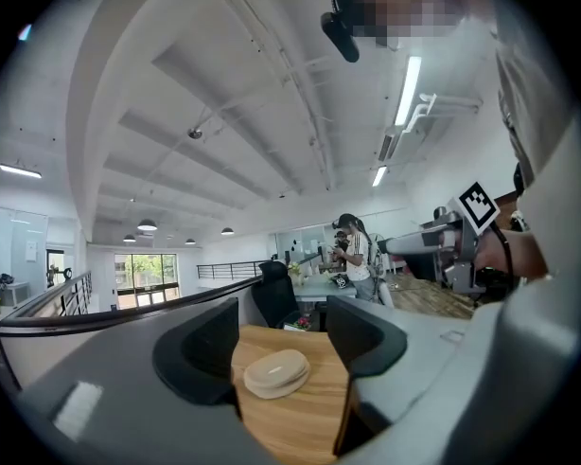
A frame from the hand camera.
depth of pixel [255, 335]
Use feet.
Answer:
2.3
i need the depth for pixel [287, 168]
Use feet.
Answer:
13.6
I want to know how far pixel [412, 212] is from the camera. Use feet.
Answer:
14.6
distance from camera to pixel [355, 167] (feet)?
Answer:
13.7
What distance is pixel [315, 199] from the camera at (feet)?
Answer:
18.8
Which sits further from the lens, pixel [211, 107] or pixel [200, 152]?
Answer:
pixel [200, 152]
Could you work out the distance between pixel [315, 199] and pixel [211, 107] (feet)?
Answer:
15.5
